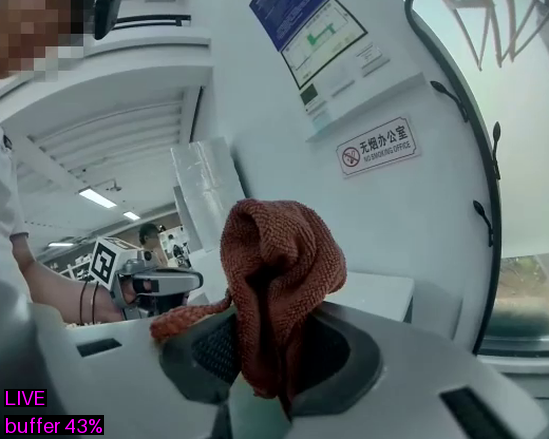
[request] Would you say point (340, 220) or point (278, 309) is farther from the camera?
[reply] point (340, 220)
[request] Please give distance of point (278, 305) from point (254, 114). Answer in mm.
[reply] 946 mm
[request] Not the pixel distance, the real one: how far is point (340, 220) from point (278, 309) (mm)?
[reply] 583 mm
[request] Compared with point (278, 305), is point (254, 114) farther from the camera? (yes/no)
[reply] yes
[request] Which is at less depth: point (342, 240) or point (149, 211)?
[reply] point (342, 240)
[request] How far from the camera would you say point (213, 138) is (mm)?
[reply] 977 mm
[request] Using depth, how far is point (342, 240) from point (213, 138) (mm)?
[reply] 1003 mm
